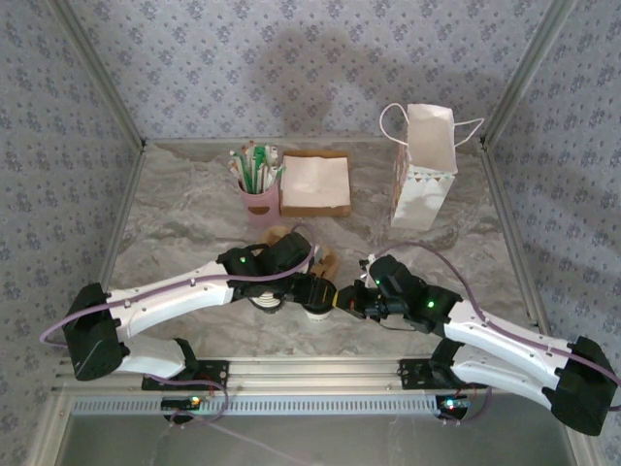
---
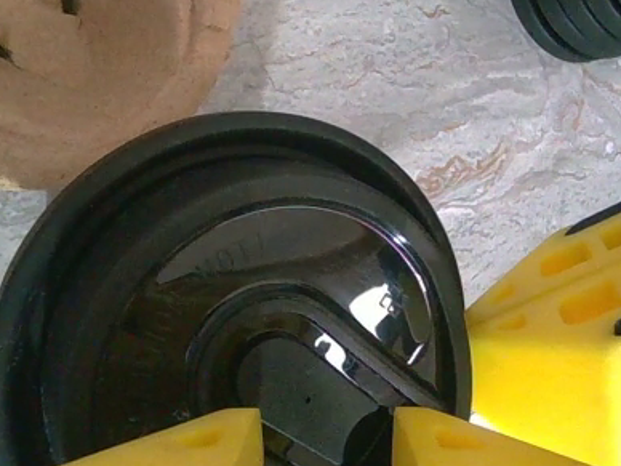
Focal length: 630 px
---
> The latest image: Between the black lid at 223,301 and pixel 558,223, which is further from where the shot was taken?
pixel 558,223
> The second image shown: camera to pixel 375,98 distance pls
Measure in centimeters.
24.3
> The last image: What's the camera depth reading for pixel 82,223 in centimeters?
9.7
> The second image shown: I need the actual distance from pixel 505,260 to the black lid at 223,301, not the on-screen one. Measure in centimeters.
21.1
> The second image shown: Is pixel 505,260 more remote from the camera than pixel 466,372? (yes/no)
Yes.
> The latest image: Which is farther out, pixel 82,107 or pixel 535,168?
pixel 535,168
